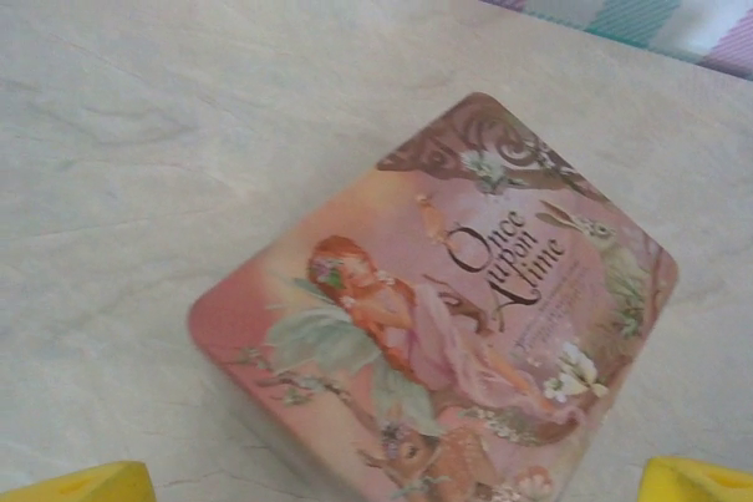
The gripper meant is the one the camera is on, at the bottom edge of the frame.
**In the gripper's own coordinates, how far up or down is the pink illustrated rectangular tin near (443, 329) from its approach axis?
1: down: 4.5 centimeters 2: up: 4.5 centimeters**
1

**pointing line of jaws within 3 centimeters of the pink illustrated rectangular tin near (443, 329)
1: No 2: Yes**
1

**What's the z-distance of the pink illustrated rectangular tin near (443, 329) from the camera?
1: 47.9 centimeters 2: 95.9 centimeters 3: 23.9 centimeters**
3

